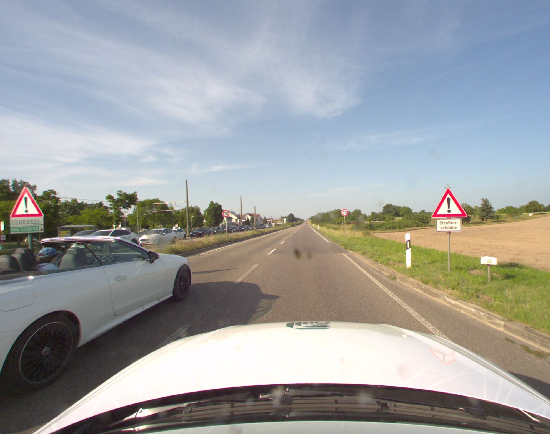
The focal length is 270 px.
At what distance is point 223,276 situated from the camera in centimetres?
815

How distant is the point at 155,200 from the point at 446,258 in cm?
7520

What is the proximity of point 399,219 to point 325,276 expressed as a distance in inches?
2733

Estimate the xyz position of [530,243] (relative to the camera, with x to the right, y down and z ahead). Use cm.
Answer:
(1873, 190, 1778)

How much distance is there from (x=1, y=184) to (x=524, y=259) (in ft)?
334

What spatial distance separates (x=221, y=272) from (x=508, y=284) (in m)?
7.51

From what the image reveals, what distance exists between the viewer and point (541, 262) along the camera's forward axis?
10.1 m

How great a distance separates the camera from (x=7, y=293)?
264 cm

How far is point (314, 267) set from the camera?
912 cm

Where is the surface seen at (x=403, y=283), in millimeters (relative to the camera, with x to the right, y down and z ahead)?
(3216, 1649, 6412)

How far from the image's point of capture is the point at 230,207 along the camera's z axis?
23866mm

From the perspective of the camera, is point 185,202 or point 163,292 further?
point 185,202

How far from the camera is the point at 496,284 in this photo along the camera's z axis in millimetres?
4740

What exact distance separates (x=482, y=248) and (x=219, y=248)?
16.8 m

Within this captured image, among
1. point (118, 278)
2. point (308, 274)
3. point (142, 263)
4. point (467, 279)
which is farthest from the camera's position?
point (308, 274)

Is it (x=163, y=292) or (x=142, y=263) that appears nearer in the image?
(x=142, y=263)

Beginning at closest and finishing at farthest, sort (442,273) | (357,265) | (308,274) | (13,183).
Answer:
(442,273), (308,274), (357,265), (13,183)

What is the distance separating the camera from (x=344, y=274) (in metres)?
7.74

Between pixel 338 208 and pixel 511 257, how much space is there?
12468mm

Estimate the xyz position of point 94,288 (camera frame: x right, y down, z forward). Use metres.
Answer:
(-2.11, 0.84, 3.45)

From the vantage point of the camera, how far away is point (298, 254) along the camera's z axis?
1283 cm

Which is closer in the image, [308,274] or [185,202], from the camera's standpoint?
[308,274]

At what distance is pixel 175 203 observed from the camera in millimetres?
60330
